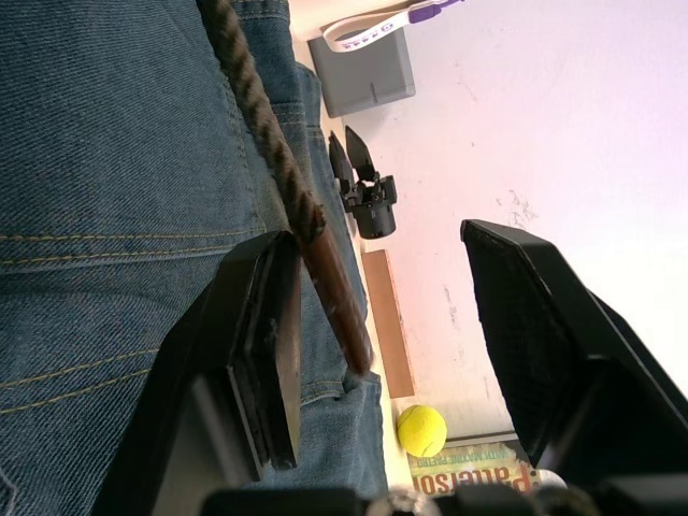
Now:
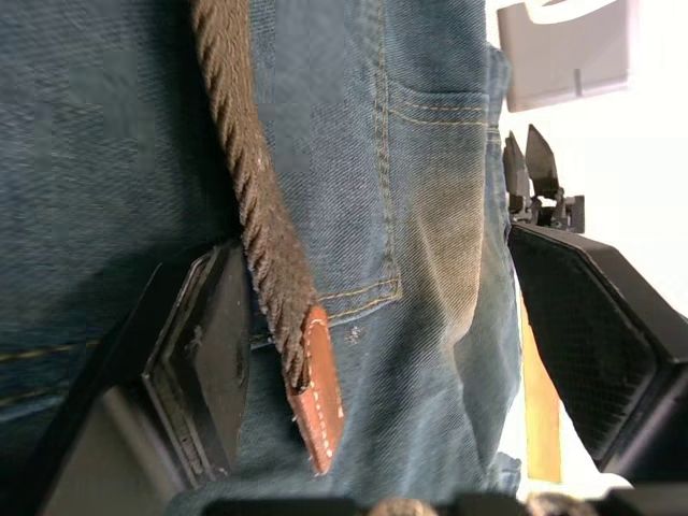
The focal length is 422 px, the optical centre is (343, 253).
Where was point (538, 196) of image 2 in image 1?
[361, 180]
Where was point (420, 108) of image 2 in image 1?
hidden
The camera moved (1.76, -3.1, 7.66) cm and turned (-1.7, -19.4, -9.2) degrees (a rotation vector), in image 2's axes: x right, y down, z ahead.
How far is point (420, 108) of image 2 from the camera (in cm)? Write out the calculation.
Match in image 1: hidden, so can't triangulate
Depth by eye: about 18.4 cm
